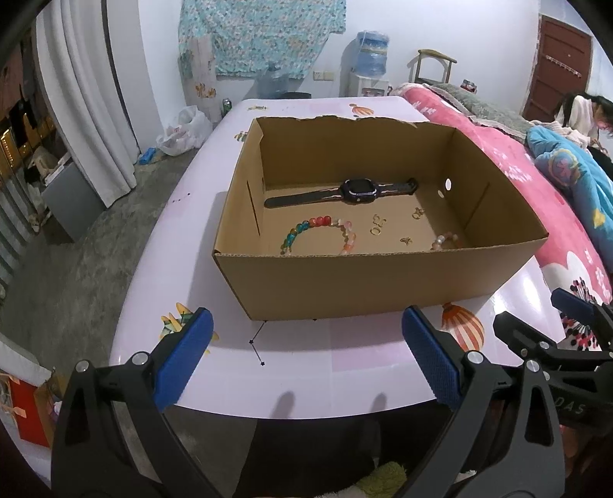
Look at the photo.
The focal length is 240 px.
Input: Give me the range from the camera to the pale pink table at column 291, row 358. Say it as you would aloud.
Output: twenty-one centimetres
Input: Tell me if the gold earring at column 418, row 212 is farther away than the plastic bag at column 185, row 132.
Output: no
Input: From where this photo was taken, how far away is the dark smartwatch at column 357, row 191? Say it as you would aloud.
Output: thirty-two centimetres
